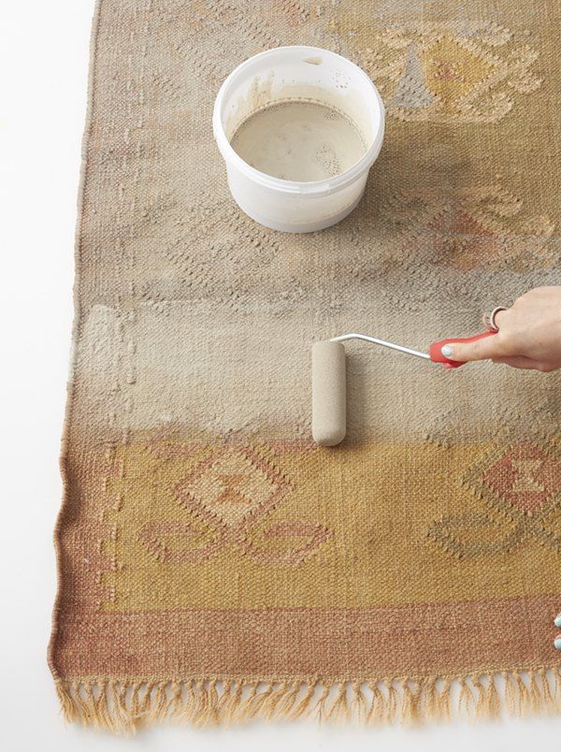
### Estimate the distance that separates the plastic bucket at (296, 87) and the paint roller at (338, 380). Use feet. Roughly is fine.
1 ft

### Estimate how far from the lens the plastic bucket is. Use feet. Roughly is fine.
4 ft

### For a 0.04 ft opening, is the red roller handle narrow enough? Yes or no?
no

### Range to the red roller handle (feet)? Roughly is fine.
4 ft

